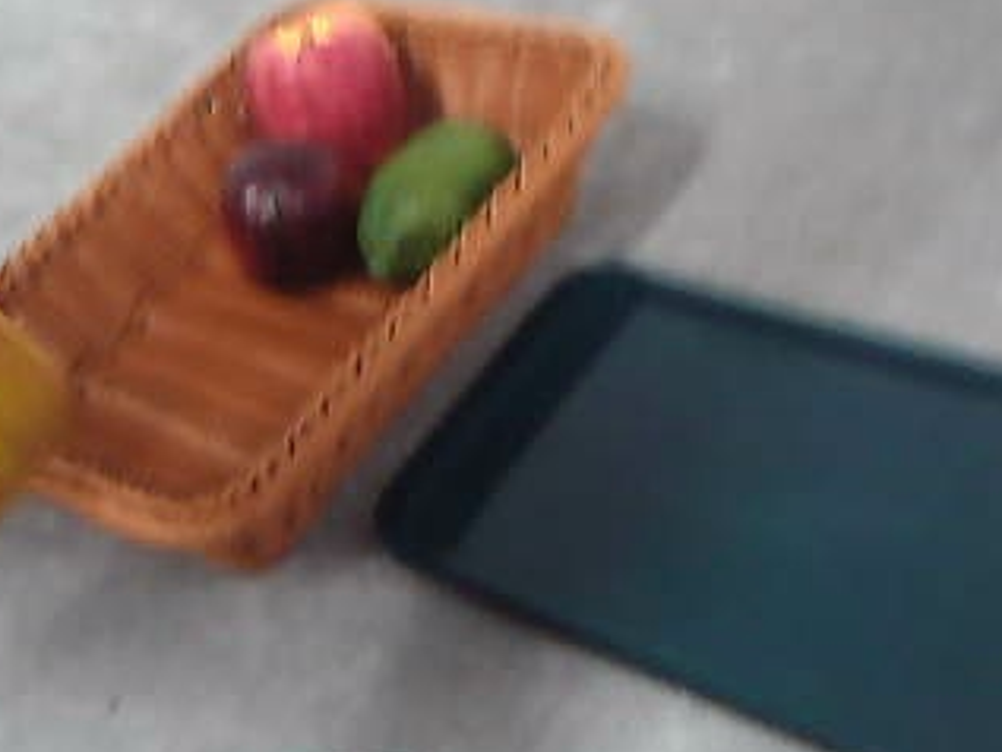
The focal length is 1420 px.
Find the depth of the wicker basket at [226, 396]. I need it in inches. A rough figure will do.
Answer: about 23 in
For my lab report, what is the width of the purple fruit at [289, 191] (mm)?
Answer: about 53 mm
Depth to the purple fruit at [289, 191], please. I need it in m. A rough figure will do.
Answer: about 0.57 m
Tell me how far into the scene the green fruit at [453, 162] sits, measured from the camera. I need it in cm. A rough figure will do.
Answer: about 56 cm
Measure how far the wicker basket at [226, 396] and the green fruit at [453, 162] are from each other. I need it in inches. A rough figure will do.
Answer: about 5 in
